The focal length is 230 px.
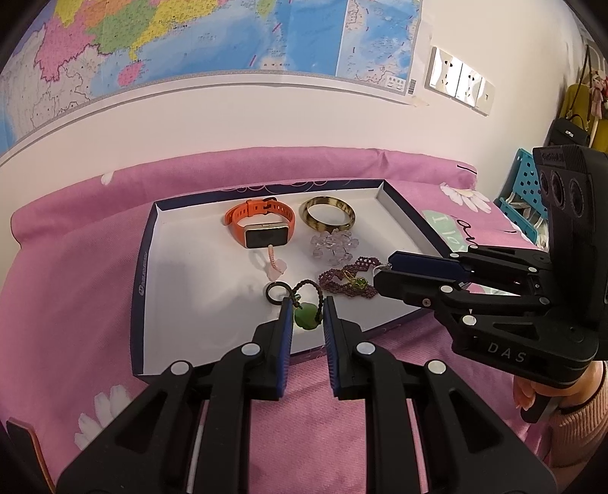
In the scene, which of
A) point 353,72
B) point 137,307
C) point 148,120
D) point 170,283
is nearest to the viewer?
point 137,307

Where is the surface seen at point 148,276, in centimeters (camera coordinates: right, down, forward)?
(-13.7, 2.7, 16.7)

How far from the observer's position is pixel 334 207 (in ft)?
0.959

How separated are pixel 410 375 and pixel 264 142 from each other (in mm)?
322

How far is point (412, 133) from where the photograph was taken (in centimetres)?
37.3

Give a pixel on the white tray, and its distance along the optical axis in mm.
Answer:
[182, 273], 189 mm

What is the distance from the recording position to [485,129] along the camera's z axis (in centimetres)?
41.4

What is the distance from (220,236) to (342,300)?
0.136 meters

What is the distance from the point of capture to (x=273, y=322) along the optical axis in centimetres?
9.9

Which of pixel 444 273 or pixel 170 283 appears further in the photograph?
pixel 170 283

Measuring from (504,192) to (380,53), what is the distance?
29.94 inches

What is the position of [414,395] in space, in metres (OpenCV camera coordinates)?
(0.037, 0.052, 0.062)

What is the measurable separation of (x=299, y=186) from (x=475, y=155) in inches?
20.74

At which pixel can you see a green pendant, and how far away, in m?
(306, 317), 0.119 m

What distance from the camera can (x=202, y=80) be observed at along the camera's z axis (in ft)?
0.703

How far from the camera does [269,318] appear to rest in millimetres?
175

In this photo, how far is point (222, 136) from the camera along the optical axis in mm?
279

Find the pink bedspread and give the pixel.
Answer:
(76, 266)

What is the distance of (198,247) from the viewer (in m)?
0.214

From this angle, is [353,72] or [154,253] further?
[353,72]
